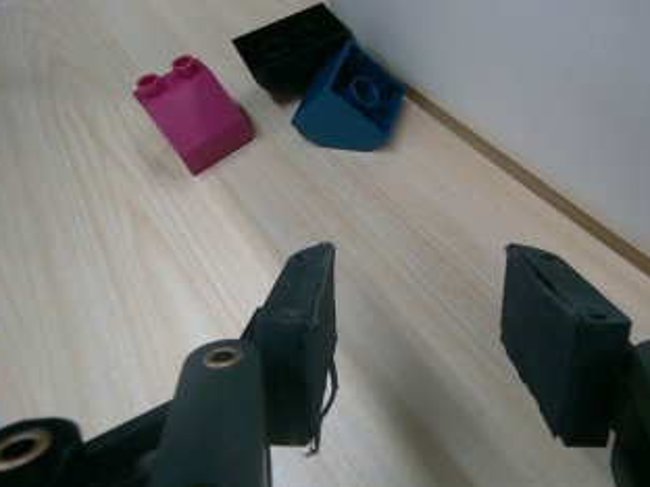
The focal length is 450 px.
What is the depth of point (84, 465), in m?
0.058
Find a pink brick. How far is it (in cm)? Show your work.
Location: (192, 111)
Edge pixels: (166, 72), (227, 154)
Apparent size = sqrt((227 - 166)^2 + (154 - 72)^2) = 102 px
True size ≈ 4.2 cm
Distance from the camera = focal length * true size / apparent size = 450 * 4.2 / 102 = 18.5 cm
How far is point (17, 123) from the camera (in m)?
0.238
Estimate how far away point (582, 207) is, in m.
0.149
